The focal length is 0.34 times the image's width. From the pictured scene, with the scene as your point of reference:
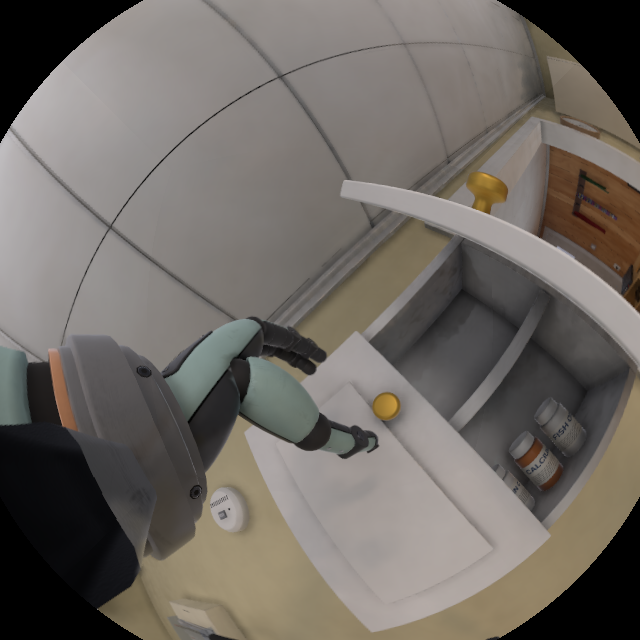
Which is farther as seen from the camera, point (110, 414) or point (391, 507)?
point (391, 507)

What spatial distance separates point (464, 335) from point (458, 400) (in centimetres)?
11.4

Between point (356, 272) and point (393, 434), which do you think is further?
point (356, 272)

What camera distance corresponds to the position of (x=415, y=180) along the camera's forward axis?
1.680 feet

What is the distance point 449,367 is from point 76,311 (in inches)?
28.85

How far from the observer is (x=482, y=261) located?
26.2cm

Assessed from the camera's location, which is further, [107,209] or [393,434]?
[107,209]

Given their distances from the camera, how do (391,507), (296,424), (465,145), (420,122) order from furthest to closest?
(465,145), (420,122), (391,507), (296,424)

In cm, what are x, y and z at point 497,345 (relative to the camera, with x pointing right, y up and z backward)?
(30.0, -4.3, -28.6)

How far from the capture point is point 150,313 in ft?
1.20

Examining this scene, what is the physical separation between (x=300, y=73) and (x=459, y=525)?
2.281 ft

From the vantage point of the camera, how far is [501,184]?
0.254ft

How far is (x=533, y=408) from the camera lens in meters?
0.20

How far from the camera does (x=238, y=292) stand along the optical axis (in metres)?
0.46

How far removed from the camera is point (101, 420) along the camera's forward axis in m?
0.02

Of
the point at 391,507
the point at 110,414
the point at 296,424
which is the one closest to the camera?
the point at 110,414

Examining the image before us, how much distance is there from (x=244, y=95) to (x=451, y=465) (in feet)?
1.97

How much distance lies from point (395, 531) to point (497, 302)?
0.36 meters

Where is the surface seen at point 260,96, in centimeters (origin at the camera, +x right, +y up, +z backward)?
(-10.6, 39.9, -23.7)

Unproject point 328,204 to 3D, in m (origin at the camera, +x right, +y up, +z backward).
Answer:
(0.019, 0.255, -0.440)

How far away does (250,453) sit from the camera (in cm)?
43.4

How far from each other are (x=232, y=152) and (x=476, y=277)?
18.61 inches

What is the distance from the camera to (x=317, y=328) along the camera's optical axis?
51.6cm
